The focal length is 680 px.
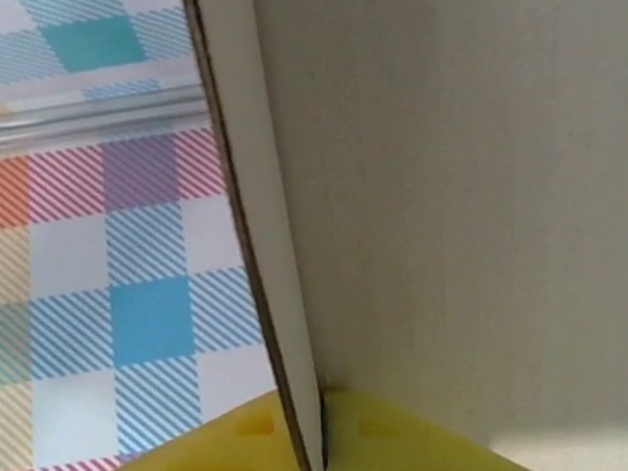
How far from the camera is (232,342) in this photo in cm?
73.6

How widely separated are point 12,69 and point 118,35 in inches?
4.92

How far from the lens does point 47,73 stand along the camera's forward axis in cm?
71.4

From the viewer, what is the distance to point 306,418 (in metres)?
0.075

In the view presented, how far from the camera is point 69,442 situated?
708 millimetres

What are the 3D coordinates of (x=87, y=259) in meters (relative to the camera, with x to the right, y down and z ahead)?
(-0.254, 0.026, 0.762)

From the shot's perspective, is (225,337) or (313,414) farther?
(225,337)

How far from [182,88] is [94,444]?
1.308 feet

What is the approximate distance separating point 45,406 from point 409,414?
71.5 centimetres

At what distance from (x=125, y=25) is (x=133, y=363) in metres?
0.351

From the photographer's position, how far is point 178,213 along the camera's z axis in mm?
777

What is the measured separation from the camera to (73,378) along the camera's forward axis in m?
0.726

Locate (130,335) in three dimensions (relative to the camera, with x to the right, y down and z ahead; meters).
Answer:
(-0.197, 0.106, 0.738)

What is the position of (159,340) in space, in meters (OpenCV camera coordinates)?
(-0.165, 0.111, 0.736)

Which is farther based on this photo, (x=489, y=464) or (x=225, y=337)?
(x=225, y=337)

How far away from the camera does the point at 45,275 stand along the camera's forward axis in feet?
2.484

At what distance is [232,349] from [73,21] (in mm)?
371

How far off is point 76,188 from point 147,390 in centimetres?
24.7

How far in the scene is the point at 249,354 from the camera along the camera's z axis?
2.403ft

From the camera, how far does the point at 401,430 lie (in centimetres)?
8.1
